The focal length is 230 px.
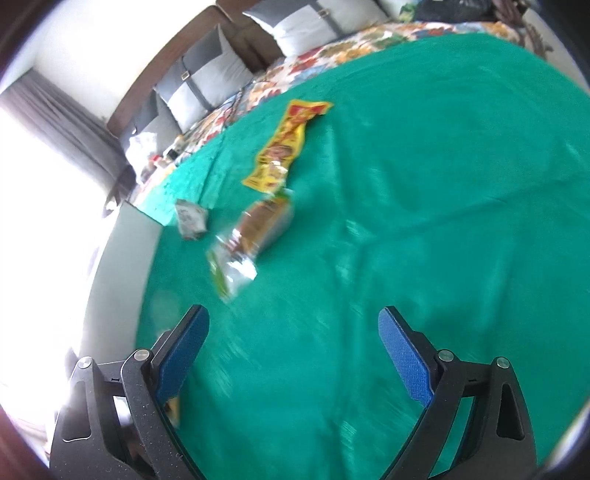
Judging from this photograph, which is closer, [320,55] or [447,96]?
[447,96]

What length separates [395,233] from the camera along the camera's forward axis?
151mm

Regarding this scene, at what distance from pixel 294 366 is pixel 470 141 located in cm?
23.5

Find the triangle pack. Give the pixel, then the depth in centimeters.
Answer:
(190, 217), 27.6 centimeters

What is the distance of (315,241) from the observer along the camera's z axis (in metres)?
0.187

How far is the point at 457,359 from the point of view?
6.1 cm

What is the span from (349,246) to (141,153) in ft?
5.203

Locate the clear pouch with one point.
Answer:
(254,233)

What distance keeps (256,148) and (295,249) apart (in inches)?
8.36

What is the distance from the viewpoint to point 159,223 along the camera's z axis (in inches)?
15.48

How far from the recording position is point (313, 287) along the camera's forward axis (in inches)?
6.65

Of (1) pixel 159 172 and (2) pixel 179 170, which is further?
(1) pixel 159 172

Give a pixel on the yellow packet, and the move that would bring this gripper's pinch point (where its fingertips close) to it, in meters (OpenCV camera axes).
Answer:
(284, 148), offset (-0.010, -0.154, 0.132)

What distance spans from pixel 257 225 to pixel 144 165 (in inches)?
57.01

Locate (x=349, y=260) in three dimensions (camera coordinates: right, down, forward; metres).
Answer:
(0.042, 0.011, 0.162)

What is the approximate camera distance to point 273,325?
173 millimetres

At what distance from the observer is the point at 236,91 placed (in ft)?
3.126

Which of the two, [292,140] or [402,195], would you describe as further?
[292,140]

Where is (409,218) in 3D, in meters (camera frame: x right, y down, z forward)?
(0.085, -0.019, 0.149)

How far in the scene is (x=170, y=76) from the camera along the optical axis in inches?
35.60
